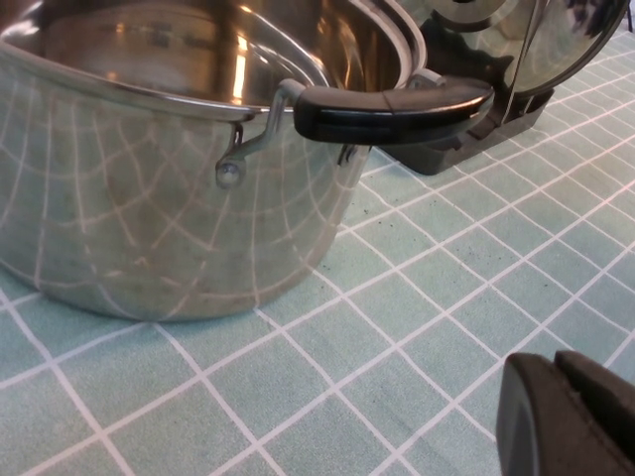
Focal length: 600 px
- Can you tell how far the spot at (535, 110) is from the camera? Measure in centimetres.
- Around 60.8 centimeters.
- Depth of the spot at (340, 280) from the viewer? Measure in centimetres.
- Around 37.3 centimeters.
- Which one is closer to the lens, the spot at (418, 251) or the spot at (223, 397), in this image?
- The spot at (223, 397).
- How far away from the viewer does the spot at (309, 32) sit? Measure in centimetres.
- Around 39.5 centimeters.
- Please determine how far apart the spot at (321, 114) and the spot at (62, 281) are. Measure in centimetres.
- Around 15.8 centimeters.
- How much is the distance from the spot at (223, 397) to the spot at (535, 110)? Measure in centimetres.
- Around 46.7 centimeters.
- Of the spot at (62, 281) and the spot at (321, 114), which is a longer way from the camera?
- The spot at (62, 281).
